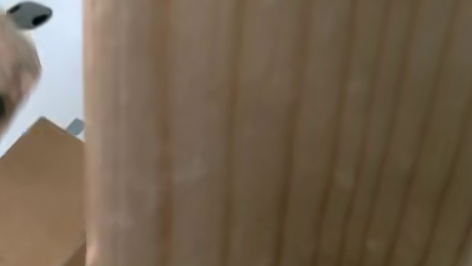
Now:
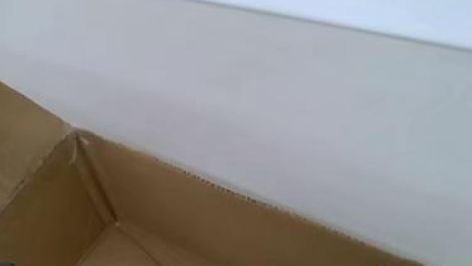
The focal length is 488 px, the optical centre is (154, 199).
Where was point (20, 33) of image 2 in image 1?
[82, 49]
